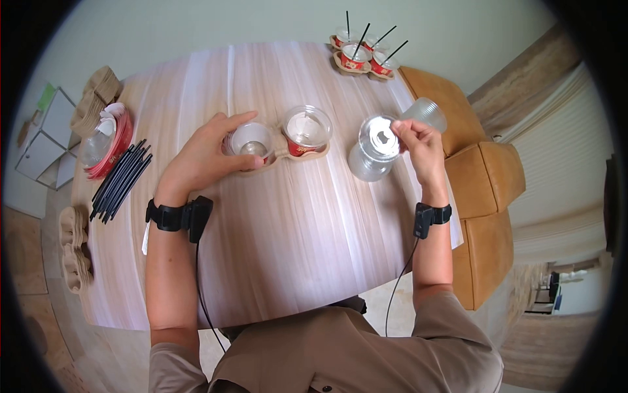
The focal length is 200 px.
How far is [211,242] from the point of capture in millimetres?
361

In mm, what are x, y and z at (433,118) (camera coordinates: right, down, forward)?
(303, -210, 395)

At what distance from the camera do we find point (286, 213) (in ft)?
1.36

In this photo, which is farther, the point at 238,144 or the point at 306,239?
the point at 306,239

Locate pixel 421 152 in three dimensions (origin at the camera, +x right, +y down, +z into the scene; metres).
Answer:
(0.198, -0.091, 0.312)

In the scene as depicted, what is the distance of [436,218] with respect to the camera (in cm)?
33.8

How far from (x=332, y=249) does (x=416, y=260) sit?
0.19 meters

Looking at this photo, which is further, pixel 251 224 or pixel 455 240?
pixel 455 240

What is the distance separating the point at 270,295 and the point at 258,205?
186 millimetres

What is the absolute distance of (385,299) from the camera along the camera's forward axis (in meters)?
1.09

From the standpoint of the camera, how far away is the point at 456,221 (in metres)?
0.51

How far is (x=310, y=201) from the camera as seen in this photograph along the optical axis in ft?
1.42

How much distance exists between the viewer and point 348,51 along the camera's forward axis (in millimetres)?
467

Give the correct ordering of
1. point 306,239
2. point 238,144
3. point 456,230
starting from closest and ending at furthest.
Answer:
point 238,144 → point 306,239 → point 456,230

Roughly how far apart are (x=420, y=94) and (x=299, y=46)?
1109 mm

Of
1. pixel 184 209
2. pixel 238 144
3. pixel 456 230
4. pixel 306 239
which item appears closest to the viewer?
pixel 184 209

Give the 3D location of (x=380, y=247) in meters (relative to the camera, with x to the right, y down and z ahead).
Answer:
(0.161, 0.101, 0.439)

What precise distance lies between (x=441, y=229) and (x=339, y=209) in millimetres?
225

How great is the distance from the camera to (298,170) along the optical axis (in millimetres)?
440

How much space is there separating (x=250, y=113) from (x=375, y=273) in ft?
1.38

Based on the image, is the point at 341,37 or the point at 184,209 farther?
the point at 341,37

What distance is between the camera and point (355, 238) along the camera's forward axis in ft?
1.43

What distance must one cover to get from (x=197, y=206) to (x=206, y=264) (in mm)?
158
